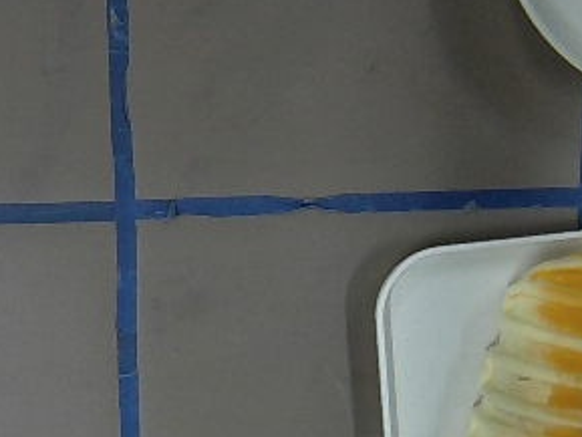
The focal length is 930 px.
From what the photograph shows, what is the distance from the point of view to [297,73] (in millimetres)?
471

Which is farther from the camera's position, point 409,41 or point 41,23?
point 409,41

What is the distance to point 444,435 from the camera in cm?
50.3

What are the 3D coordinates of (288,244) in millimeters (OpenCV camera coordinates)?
(-1, 13, 478)

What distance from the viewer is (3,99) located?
44.3 cm

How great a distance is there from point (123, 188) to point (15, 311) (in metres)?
0.083

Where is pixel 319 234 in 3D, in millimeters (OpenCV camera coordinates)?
(14, 8, 481)

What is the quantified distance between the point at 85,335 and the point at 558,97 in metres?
0.269

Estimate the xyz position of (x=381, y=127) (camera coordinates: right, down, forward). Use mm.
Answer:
(45, -45, 482)

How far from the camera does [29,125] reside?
447 millimetres

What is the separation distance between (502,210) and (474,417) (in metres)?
0.108

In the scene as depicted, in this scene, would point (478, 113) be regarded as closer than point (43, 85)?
No

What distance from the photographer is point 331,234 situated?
482mm

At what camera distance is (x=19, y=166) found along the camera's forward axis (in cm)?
44.7

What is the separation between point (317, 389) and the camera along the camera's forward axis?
1.602 feet

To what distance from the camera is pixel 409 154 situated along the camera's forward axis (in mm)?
486

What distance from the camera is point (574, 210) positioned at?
507 millimetres

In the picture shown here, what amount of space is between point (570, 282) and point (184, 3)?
0.759 ft

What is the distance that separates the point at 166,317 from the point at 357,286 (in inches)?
3.93

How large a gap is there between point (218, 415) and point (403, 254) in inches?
4.99

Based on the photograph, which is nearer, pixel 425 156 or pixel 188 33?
pixel 188 33
